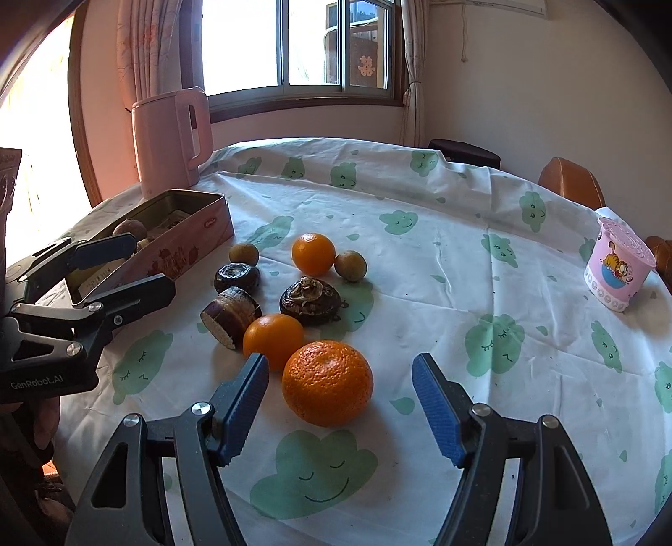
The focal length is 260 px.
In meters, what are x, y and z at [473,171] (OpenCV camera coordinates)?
(0.200, -0.176, 0.317)

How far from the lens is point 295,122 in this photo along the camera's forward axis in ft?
4.150

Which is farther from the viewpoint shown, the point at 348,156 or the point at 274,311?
the point at 348,156

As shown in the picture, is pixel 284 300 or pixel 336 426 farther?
pixel 284 300

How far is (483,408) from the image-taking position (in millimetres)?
70

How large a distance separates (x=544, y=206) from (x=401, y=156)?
0.227 metres

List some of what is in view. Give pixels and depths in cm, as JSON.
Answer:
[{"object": "counter", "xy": [462, 261], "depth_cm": 23.3}, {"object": "smaller orange", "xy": [272, 338], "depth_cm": 14.0}, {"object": "big orange", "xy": [327, 381], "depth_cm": 11.2}]

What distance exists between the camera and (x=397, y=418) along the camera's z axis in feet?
0.422

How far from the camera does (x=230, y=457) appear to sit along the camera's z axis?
0.205 ft

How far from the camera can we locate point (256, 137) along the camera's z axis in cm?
116.0

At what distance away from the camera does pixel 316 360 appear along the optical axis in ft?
0.397

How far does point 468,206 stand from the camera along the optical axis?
0.994 feet

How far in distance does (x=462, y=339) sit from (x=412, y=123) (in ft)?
7.561

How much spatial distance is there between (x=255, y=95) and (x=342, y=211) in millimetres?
1292

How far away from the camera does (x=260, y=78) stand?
103.7 cm

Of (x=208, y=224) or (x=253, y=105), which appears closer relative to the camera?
(x=208, y=224)

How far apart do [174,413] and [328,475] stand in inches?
3.92

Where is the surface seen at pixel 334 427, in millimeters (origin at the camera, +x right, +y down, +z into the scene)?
(-2, 75, 126)
